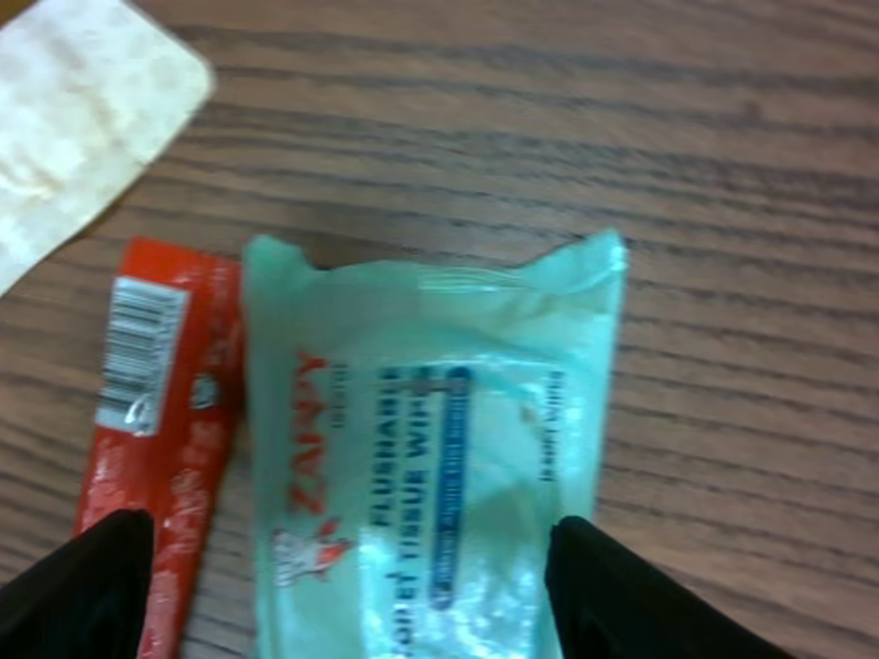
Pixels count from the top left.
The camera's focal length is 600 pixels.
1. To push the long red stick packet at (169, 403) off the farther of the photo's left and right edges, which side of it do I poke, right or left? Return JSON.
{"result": "left"}
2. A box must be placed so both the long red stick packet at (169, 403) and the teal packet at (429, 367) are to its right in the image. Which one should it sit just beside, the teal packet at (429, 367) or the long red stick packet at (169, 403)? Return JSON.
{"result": "the long red stick packet"}
